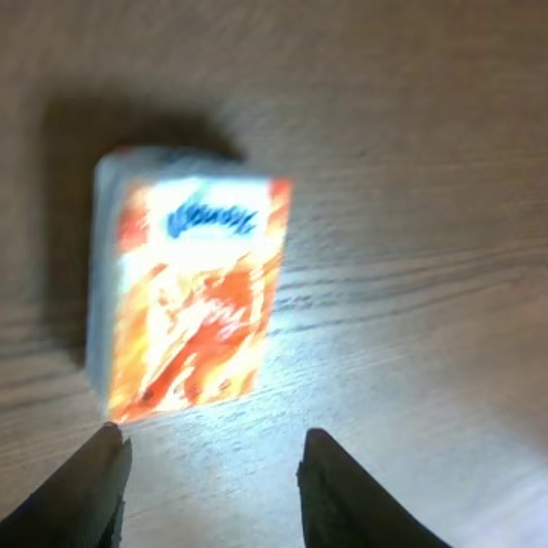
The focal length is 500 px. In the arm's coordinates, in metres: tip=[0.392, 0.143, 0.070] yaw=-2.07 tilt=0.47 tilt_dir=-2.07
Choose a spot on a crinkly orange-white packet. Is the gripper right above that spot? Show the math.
Crinkly orange-white packet: pixel (192, 213)
Going straight down, the gripper lands at: (133, 338)
Offset right in the picture ~ 0.018 m
Offset up in the picture ~ 0.032 m
Picture right, in the arm's axes = (cos(yaw), sin(yaw)) = (cos(-2.07), sin(-2.07)) = (-0.479, -0.878)
Picture up, in the arm's axes = (-sin(yaw), cos(yaw)) = (0.878, -0.479)
Move = offset right * picture right + offset up * picture up = 0.018 * (-0.479, -0.878) + 0.032 * (0.878, -0.479) = (0.019, -0.031) m
New position = tip + move = (0.392, 0.143) + (0.019, -0.031) = (0.411, 0.112) m
Distance to move = sqrt(0.019**2 + (-0.031)**2) = 0.036 m
Lined up (within 0.02 m)? 0.036 >= 0.02, so no
